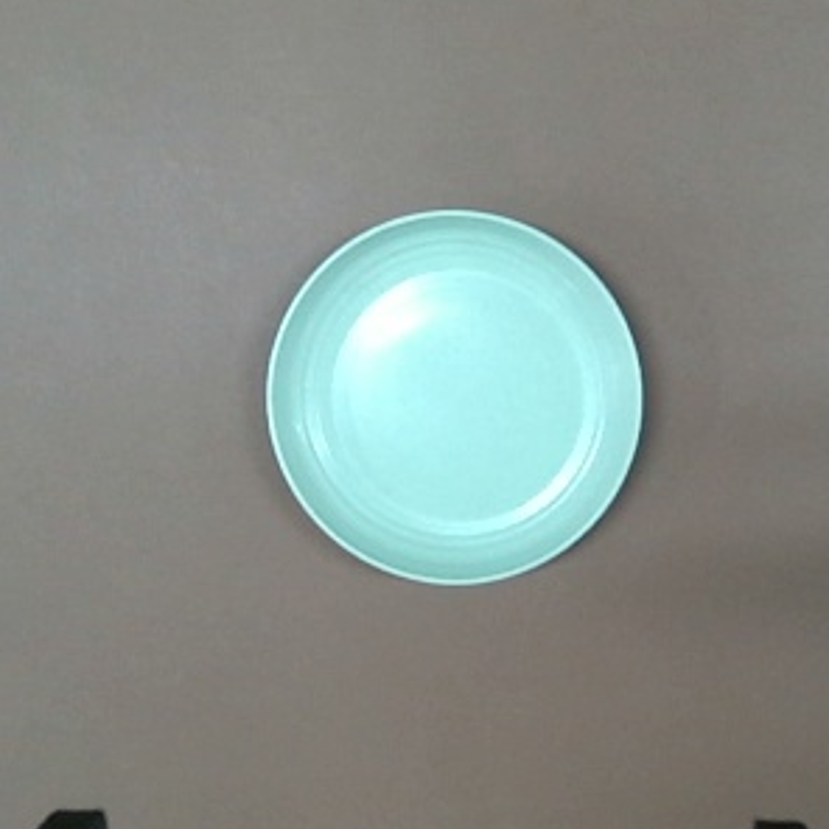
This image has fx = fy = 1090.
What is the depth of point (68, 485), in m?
0.61
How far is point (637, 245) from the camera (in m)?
0.59
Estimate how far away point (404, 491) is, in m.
0.61
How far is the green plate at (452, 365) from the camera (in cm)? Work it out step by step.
Physical size ≈ 19.9 cm
Edges: (322, 265), (586, 528)
Apparent size = √((586 - 322)² + (528 - 265)²) = 373 px
Distance from the camera = focal length × physical size / apparent size = 1090 × 19.9 / 373 = 58.2 cm
